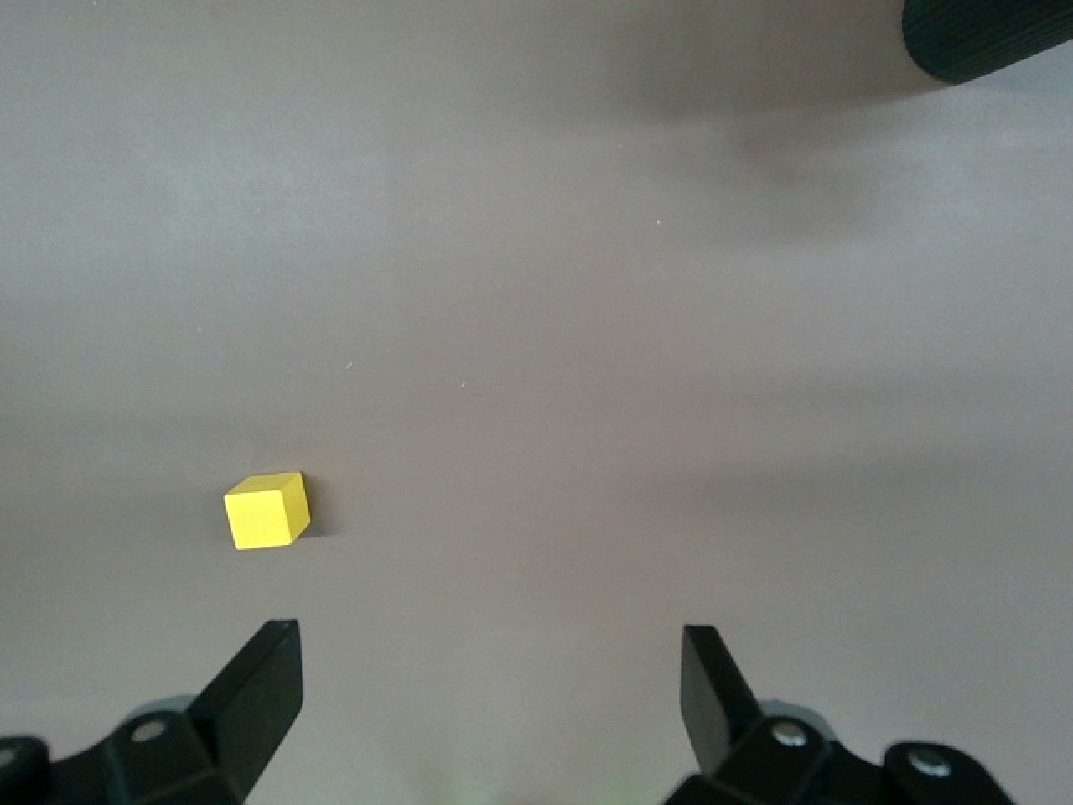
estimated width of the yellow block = 6.6 centimetres
